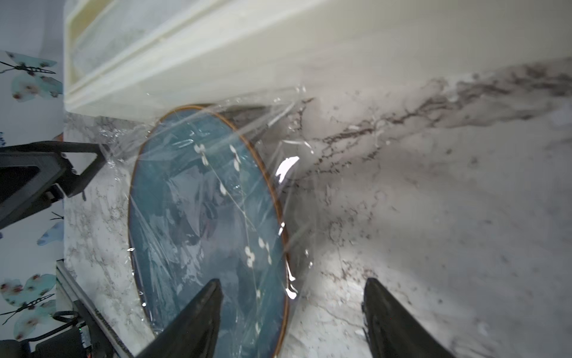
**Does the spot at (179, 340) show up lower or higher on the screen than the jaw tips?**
Lower

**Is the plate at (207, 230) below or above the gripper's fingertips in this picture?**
Above

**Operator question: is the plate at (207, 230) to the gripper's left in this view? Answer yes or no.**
Yes

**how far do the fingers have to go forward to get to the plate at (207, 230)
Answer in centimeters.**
7.0 cm

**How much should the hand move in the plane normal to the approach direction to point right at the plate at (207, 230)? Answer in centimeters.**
6.8 cm left; 2.5 cm down

